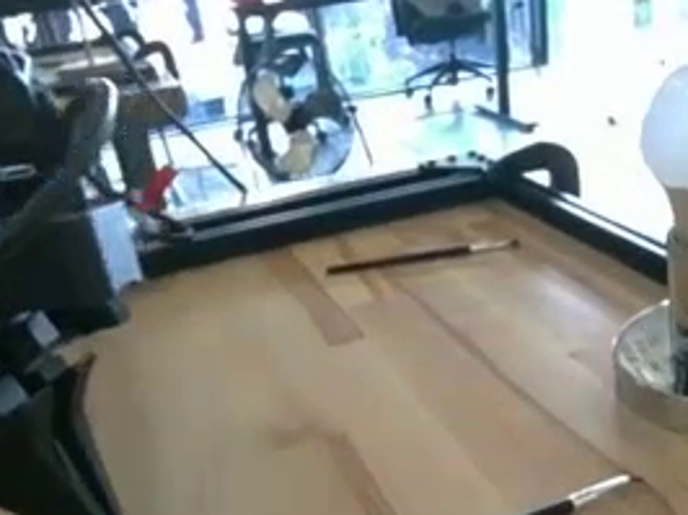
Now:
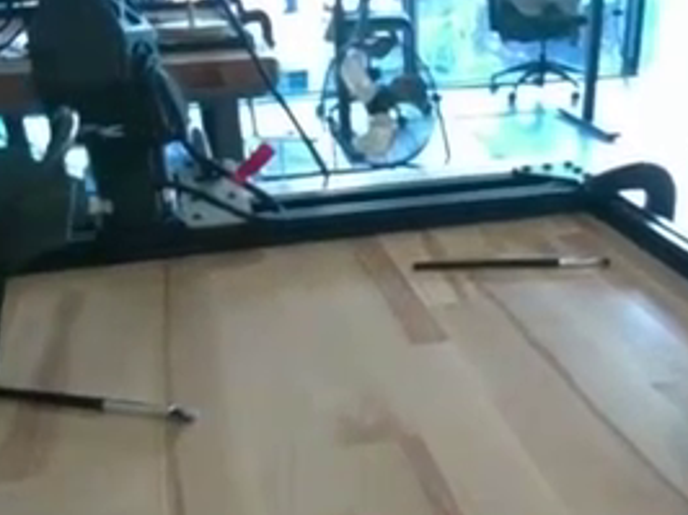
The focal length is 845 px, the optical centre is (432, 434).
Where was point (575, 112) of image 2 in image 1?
[492, 107]
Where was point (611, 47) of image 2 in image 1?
[519, 39]
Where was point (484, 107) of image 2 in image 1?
[402, 112]
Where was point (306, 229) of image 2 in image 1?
[216, 248]
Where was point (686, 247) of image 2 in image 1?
[592, 219]
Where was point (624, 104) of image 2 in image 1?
[538, 93]
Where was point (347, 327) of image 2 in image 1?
[265, 338]
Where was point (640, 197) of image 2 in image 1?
[544, 177]
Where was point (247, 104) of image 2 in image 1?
[159, 137]
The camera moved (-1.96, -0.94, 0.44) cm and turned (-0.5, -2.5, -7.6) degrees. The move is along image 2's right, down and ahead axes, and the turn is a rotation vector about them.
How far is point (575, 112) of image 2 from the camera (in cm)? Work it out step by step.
Match in image 1: (492, 107)
Lens distortion: small
Without the rotation = (492, 107) rotated by (0.5, 2.5, 7.6) degrees = (573, 110)
Parallax in x = 573 - 575 = -2 px, too small to triangulate
Depth by eye ≈ 449.1 cm
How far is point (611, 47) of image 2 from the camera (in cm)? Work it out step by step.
Match in image 1: (519, 39)
Lens distortion: small
Without the rotation = (519, 39) rotated by (0.5, 2.5, 7.6) degrees = (609, 45)
Parallax in x = 609 - 611 = -2 px, too small to triangulate
Depth by eye ≈ 454.8 cm
